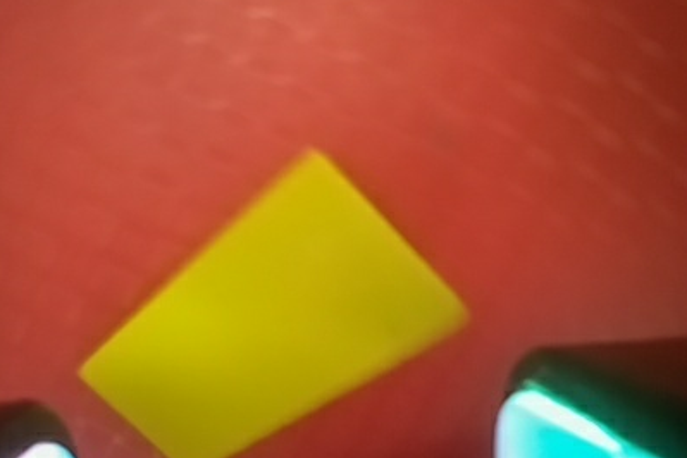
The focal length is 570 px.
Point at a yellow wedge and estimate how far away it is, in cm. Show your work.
Pixel: (279, 315)
Edge pixels: (160, 450), (393, 228)
Span in pixels = √((393 - 160)² + (450 - 228)²) = 322 px
Actual span ≈ 6.2 cm
Distance = focal length × actual span / span in pixels = 570 × 6.2 / 322 = 11.0 cm
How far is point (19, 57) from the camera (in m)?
0.101
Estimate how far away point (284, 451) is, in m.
0.110
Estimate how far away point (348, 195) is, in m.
0.102
